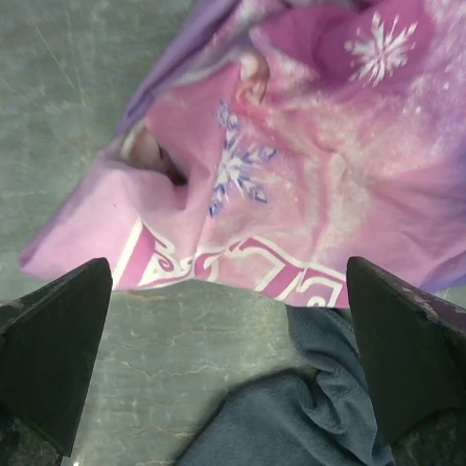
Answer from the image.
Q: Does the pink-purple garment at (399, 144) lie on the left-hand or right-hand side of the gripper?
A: Right.
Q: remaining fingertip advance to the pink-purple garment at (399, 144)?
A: Around 13.5cm to go.
